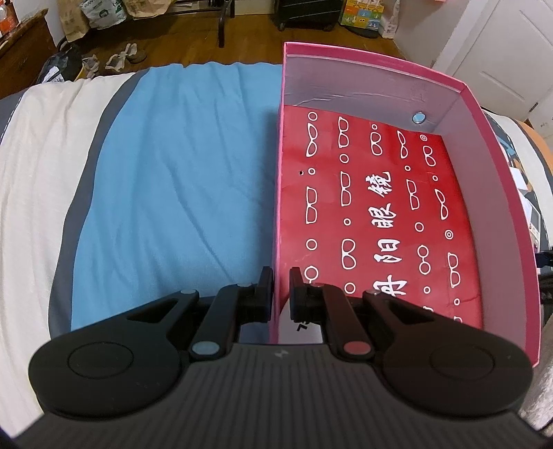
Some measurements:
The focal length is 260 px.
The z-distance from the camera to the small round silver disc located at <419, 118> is 25.8 cm.
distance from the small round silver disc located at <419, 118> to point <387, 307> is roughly 26.5 cm
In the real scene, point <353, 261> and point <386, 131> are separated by 15.7 cm, point to point.
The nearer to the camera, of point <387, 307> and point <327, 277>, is point <387, 307>.
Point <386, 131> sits 26.3 cm from the camera.
